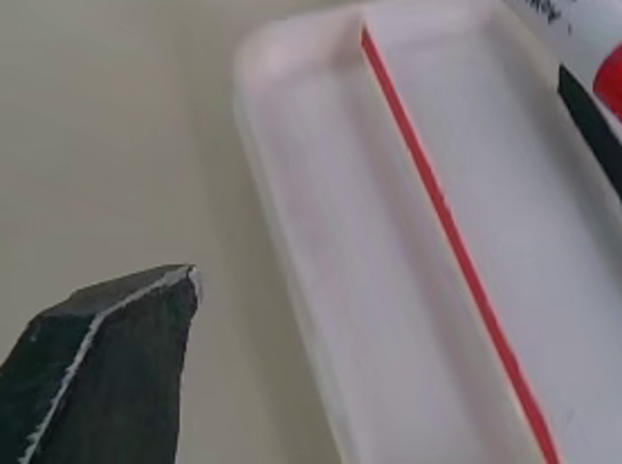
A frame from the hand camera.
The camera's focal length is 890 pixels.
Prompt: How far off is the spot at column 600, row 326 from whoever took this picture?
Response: 194mm

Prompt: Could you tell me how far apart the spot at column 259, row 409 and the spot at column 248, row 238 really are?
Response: 44mm

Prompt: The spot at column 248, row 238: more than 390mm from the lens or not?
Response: no

